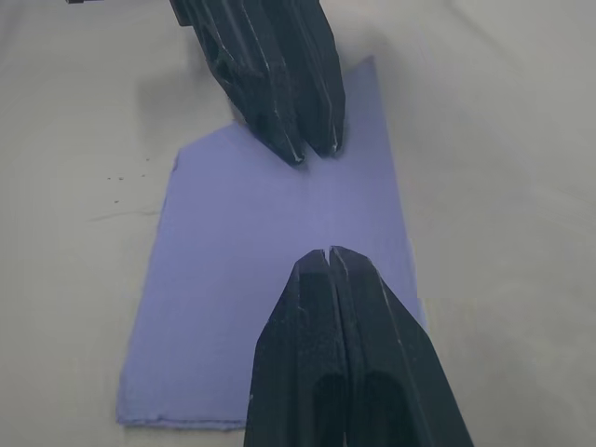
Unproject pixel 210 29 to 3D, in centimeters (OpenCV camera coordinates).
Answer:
(-2.9, -6.3, 11.8)

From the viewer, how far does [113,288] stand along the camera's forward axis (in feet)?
0.364

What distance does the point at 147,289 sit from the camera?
106 mm

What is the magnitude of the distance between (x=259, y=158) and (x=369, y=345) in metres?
0.087

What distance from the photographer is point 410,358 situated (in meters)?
0.060

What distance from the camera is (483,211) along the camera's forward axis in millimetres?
118

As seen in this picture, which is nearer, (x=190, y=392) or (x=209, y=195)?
(x=190, y=392)

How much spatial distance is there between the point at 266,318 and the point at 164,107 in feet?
0.352

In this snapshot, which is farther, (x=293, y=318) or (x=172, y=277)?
(x=172, y=277)

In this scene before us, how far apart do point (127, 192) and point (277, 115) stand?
0.062 m

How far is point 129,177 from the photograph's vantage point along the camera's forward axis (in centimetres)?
13.7

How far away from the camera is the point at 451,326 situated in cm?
9.8

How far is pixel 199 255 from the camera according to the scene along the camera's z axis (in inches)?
4.24

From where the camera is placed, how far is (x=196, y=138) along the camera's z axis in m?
0.143

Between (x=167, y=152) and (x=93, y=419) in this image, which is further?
(x=167, y=152)

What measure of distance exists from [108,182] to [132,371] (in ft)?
0.249

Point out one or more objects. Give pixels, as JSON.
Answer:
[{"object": "paper", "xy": [242, 279]}]

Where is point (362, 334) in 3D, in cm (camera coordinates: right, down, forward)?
(1.1, 2.0, 6.2)
